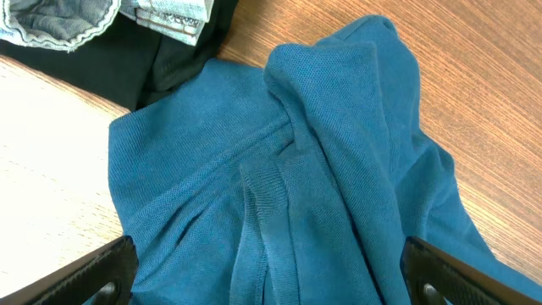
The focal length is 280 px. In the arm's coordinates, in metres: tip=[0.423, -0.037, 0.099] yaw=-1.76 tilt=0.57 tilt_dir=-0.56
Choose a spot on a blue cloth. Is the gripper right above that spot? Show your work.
Blue cloth: pixel (281, 173)
Going straight down, the gripper lands at: (244, 220)
Error right in the image ≈ 0.019 m
Error up in the image ≈ 0.027 m
Image right, in the arm's axes = (cos(yaw), sin(yaw)) = (cos(-1.76), sin(-1.76)) = (-0.188, -0.982)
Image up, in the arm's axes = (-sin(yaw), cos(yaw)) = (0.982, -0.188)
Move = error right × image right + error up × image up = 0.019 × (-0.188, -0.982) + 0.027 × (0.982, -0.188) = (0.023, -0.024) m
New position = tip + move = (0.423, -0.037) + (0.023, -0.024) = (0.446, -0.061) m
Distance to move = √(0.023² + (-0.024)²) = 0.033 m
Lined up (within 0.02 m)? 0.033 ≥ 0.02, so no
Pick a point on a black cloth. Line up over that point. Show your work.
Black cloth: pixel (132, 64)
Going straight down, the gripper lands at: (244, 220)
Error right in the image ≈ -0.066 m
Error up in the image ≈ 0.089 m
Image right, in the arm's axes = (cos(yaw), sin(yaw)) = (cos(-1.76), sin(-1.76)) = (-0.188, -0.982)
Image up, in the arm's axes = (-sin(yaw), cos(yaw)) = (0.982, -0.188)
Move = error right × image right + error up × image up = -0.066 × (-0.188, -0.982) + 0.089 × (0.982, -0.188) = (0.100, 0.048) m
New position = tip + move = (0.423, -0.037) + (0.100, 0.048) = (0.523, 0.011) m
Distance to move = √(0.100² + 0.048²) = 0.111 m
Lined up already (within 0.02 m)? 0.111 ≥ 0.02, so no
